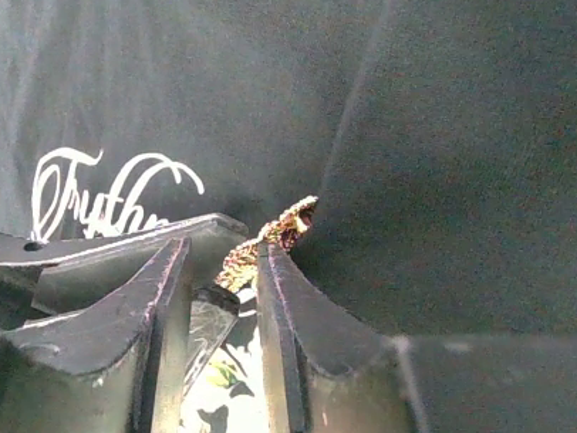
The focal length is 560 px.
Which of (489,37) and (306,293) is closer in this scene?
(306,293)

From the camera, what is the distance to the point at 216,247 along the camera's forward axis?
17.7 cm

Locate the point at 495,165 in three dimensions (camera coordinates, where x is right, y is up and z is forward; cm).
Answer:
(4.7, 1.2, 13.3)

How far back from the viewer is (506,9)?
0.408 ft

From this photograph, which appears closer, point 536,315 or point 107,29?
point 536,315

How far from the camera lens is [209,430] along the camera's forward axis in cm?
22.5

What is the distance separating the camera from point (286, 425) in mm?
79

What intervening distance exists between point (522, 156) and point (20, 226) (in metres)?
0.270

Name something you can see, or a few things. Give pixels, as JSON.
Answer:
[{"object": "brooch", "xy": [274, 232]}]

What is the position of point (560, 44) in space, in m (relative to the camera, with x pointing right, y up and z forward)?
(0.056, 0.036, 0.119)

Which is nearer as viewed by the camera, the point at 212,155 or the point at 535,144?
the point at 535,144

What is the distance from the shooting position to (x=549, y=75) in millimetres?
122

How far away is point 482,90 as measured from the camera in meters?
0.131

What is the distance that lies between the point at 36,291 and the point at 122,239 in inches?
1.42

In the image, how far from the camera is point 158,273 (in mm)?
113

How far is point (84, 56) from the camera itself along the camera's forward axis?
0.231 meters

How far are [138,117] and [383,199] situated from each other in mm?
111

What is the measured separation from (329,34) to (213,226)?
0.069m
